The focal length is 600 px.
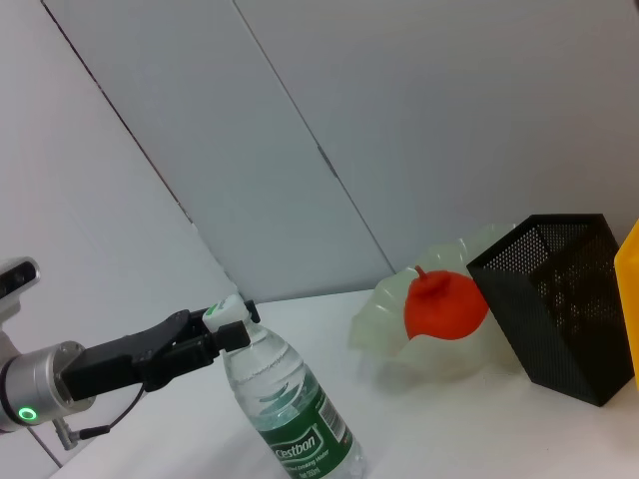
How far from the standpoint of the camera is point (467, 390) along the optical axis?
506 mm

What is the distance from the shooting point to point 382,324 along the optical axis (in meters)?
0.625

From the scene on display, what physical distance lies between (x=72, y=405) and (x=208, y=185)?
0.579 meters

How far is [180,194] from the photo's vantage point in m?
1.060

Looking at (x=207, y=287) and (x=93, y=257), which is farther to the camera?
(x=207, y=287)

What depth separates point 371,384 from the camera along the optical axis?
0.604m

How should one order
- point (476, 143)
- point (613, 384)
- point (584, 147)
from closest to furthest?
point (613, 384) → point (584, 147) → point (476, 143)

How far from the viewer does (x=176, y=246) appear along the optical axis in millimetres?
1063

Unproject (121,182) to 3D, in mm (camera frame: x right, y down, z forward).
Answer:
(-342, -98, 1016)

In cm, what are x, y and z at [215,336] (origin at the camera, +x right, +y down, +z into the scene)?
(-7.9, 6.9, 43.1)

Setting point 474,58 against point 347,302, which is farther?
point 347,302

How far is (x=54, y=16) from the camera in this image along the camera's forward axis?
3.218 ft

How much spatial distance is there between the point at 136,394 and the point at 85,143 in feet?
1.362

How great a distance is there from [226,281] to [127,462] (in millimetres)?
402

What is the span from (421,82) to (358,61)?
3.07 inches

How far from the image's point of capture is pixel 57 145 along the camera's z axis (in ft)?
3.141

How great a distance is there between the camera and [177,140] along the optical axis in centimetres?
96.4

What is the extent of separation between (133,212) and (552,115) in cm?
71.2

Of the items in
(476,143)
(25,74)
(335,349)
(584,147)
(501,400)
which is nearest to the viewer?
(501,400)

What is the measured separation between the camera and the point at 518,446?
416mm

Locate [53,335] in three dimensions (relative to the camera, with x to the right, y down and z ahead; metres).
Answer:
(-0.409, 0.143, 0.916)

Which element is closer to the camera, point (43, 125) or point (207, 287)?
point (43, 125)

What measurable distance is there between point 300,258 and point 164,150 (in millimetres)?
298
